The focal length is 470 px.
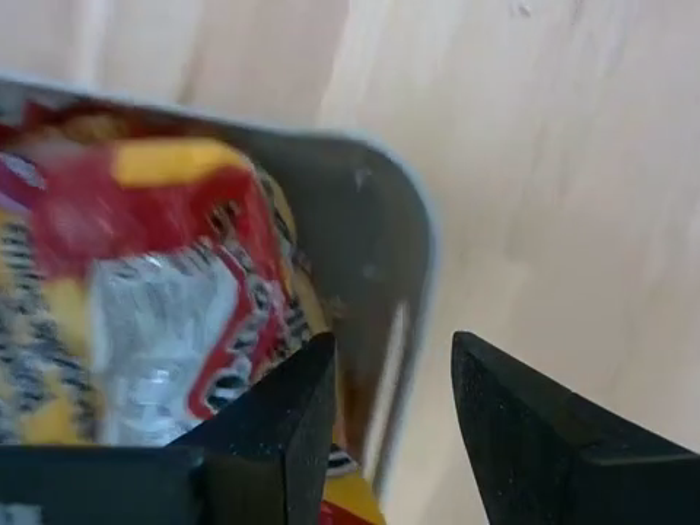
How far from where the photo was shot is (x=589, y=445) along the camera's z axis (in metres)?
0.059

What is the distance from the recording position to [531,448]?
68 millimetres

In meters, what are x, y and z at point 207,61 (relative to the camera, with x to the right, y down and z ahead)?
(-0.053, -0.074, 0.175)

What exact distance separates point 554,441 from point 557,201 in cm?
13.3

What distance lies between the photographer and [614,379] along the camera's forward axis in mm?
189

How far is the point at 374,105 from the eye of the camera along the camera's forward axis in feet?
0.570

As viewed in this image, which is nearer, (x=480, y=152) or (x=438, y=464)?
(x=480, y=152)

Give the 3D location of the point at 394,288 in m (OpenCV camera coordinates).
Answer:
(0.018, 0.010, 0.188)

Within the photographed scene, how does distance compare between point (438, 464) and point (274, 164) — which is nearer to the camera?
point (274, 164)

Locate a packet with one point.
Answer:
(96, 305)

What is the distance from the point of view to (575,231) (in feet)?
0.583

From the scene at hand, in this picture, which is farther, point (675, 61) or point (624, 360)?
point (624, 360)

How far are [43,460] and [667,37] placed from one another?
20.4 centimetres

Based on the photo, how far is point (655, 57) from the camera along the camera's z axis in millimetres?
162

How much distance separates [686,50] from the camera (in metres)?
0.161

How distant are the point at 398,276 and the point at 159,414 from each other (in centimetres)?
10.2

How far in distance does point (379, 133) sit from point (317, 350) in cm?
10.6

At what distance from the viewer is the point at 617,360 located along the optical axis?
0.187 metres
